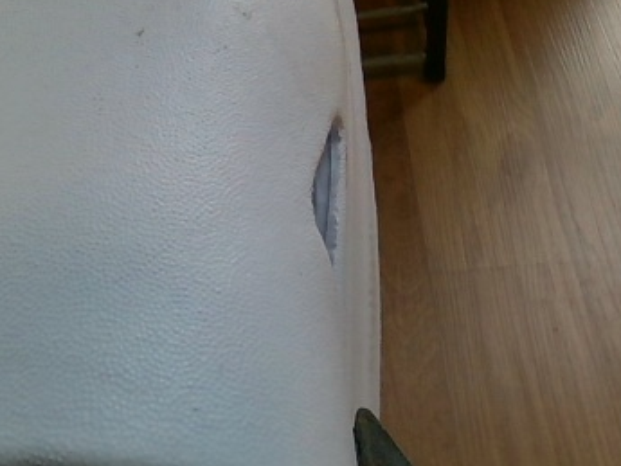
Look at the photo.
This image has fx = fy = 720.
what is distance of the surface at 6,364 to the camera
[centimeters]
6.8
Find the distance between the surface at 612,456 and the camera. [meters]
0.483
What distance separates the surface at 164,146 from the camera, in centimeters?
8.0
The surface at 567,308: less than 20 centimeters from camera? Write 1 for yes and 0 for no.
0
